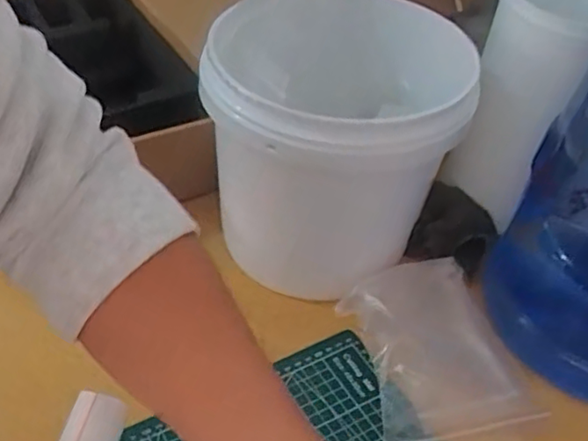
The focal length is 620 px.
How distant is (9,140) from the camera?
0.236 meters

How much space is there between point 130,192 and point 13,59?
0.073m

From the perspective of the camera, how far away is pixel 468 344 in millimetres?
470

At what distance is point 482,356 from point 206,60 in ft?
0.975

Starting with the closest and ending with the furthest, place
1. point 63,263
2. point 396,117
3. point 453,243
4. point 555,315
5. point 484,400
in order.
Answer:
point 63,263 → point 396,117 → point 484,400 → point 555,315 → point 453,243

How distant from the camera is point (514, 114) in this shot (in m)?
0.580

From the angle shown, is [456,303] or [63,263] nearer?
[63,263]

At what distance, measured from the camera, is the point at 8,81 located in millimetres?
236

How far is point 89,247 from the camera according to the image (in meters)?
0.264

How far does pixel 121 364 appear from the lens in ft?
0.938

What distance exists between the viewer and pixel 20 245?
0.264m

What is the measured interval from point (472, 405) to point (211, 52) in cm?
31.6

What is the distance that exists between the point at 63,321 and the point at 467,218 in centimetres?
39.2

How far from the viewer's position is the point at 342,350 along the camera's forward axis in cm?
49.3

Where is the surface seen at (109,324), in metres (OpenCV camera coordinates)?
(-0.087, 0.049, 0.283)

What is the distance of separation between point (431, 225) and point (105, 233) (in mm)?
392

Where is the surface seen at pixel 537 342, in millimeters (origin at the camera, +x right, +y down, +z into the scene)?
(201, 103, 518)

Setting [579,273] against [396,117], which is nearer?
[396,117]

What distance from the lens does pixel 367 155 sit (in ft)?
1.356

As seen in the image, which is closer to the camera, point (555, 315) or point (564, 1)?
point (555, 315)

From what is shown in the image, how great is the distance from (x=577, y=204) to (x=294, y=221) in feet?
0.799

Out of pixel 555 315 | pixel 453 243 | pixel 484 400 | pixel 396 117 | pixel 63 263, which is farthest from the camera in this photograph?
pixel 453 243

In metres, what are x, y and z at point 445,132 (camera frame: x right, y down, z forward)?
(0.100, -0.057, 0.430)
